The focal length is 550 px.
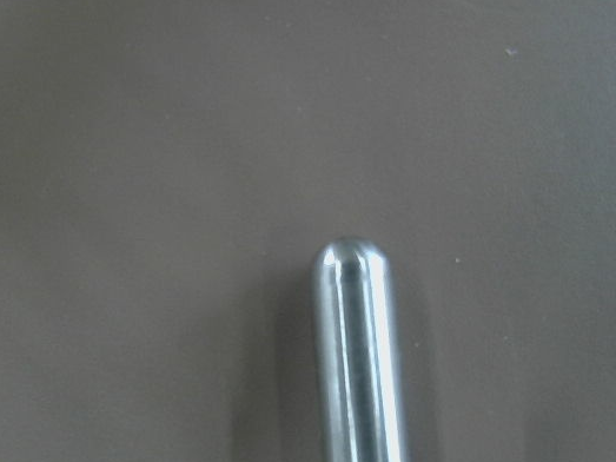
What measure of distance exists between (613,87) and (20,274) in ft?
0.643

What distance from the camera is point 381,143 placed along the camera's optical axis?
0.173m

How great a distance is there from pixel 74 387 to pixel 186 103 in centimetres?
9.7

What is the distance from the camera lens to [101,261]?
0.568 feet

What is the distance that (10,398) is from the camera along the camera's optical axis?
0.170m

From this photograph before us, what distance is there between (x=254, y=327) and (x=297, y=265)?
0.023 meters

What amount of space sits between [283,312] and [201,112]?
0.227ft

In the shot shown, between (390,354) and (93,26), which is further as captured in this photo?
(93,26)

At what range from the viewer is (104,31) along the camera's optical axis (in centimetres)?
17.9

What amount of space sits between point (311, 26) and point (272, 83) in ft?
0.073

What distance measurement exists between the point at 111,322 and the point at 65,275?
0.021 meters

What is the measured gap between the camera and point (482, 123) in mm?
173

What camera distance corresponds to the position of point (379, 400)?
15.4cm

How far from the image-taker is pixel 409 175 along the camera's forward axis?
0.172m

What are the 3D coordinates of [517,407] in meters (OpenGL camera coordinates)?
(0.063, -0.053, -0.166)

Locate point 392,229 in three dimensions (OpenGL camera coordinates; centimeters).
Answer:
(2.6, 0.1, -17.1)

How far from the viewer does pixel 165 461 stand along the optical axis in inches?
6.59

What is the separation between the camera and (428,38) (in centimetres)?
17.6

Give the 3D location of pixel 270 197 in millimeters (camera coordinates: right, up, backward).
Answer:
(-12, 11, -173)
